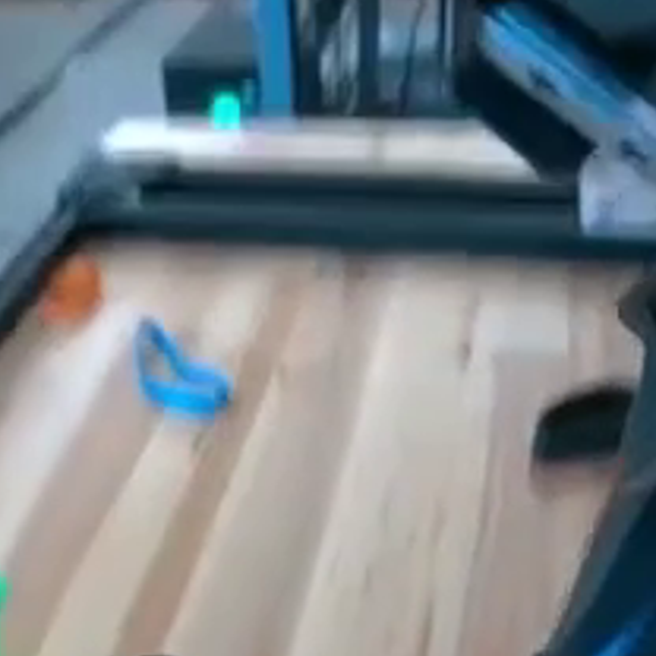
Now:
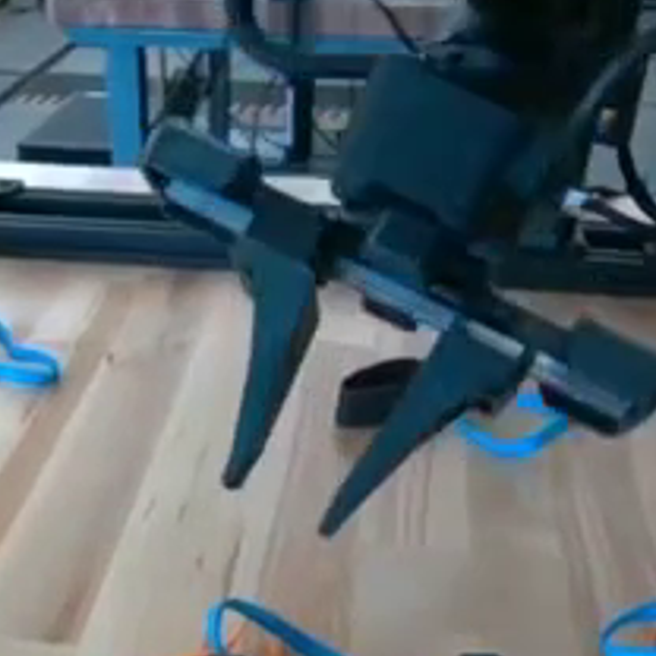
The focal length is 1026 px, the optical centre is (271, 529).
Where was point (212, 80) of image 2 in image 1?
out of view
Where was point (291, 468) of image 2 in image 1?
[484, 521]
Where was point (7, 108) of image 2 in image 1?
[148, 5]
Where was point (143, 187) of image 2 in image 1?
[306, 159]
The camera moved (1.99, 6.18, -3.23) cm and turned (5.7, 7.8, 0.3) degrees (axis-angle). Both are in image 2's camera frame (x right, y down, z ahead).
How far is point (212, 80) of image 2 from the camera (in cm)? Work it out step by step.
Match in image 1: out of view, so can't triangulate
Estimated depth ≈ 253.1 cm
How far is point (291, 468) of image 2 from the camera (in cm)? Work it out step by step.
Match in image 1: (484, 521)
Lens distortion: small
Without the rotation = (484, 521) rotated by (-5.7, -7.8, -0.3) degrees = (342, 622)
Shift in y = 622 − 468 = 154 px
Pixels from centre = 622 − 529 = 93 px
Depth = (focal length × move down − pixels from centre × move ahead) ÷ shift = (1026 × 6.18 − 93 × (-3.23)) ÷ 154 = (6340.68 − (-300.39)) ÷ 154 = 6641.07 ÷ 154 = 43.1 cm
